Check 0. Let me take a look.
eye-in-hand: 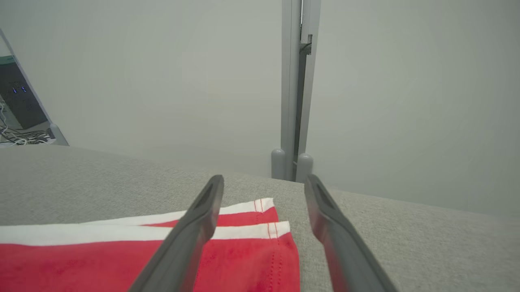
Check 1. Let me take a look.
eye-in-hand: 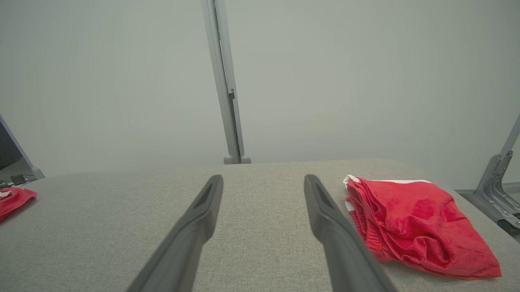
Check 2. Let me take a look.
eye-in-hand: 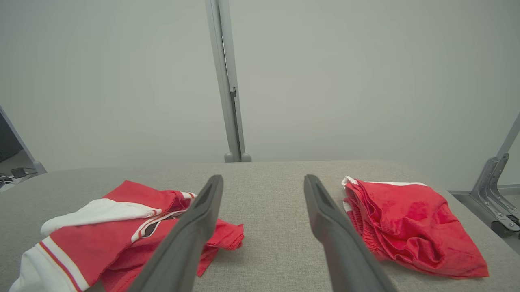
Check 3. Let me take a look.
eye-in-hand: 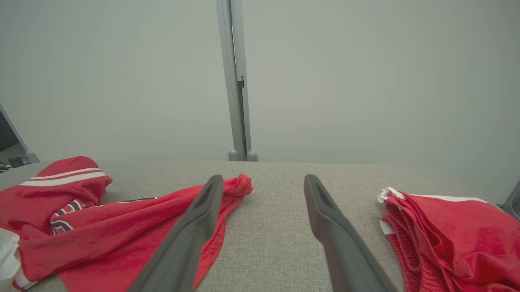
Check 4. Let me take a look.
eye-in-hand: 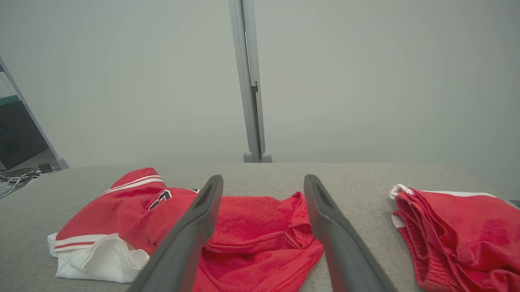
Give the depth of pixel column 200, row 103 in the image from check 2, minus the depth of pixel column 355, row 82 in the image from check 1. 0.103 meters.
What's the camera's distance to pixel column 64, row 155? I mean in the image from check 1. 0.905 meters.
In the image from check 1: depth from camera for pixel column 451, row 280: 0.209 meters.
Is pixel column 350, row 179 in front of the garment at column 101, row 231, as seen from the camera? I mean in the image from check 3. No.
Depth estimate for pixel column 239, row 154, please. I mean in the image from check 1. 0.861 meters.
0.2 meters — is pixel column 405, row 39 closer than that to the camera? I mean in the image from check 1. No.
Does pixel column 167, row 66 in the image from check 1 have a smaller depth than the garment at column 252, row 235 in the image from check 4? No.
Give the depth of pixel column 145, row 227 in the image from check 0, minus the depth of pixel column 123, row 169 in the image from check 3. -0.279 meters.
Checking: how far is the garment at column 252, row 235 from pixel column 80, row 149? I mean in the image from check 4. 1.125 meters.
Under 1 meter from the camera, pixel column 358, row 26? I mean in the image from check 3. Yes.
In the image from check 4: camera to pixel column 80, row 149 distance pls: 0.943 meters.
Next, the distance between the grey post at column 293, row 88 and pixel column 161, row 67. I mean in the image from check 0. 0.362 meters.
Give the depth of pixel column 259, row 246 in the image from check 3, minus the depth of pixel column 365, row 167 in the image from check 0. -0.259 meters.
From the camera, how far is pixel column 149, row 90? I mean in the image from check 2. 0.749 meters.
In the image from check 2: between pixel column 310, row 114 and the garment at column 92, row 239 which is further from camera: Pixel column 310, row 114.
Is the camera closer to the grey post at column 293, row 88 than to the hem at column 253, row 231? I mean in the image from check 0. No.
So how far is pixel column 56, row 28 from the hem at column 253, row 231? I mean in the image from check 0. 0.876 meters.
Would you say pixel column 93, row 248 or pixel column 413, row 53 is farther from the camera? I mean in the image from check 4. Pixel column 413, row 53.
